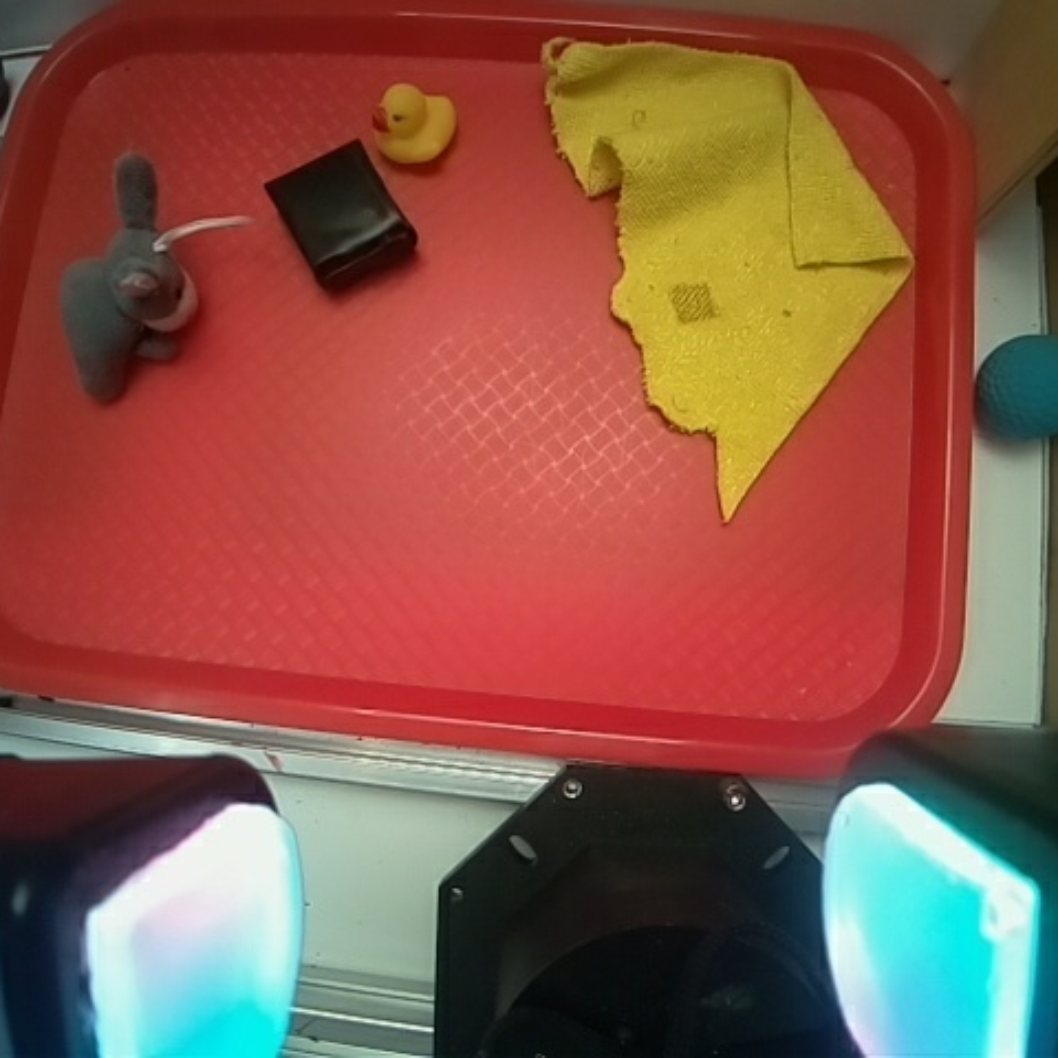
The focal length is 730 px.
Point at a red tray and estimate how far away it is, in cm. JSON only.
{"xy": [3, 596], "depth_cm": 29.9}
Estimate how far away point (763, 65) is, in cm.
29.7
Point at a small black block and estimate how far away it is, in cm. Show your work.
Location: (342, 210)
Opposite edges: (315, 160), (371, 272)
Apparent size = sqrt((371 - 315)**2 + (272 - 160)**2) = 125 px
Actual size ~ 5.0 cm
Distance from the camera = focal length * actual size / apparent size = 730 * 5.0 / 125 = 29.2 cm
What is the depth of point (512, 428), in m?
0.294
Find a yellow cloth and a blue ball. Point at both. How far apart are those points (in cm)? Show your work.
Yellow cloth: pixel (741, 243), depth ~ 29.5 cm
Blue ball: pixel (1034, 386), depth ~ 26.8 cm
Difference across the image ~ 12.4 cm
Depth difference = 29.5 - 26.8 = 2.7 cm
Total distance = sqrt(difference across the image**2 + depth difference**2) = sqrt(12.4**2 + 2.7**2) = 12.7 cm
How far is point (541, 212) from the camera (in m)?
0.302
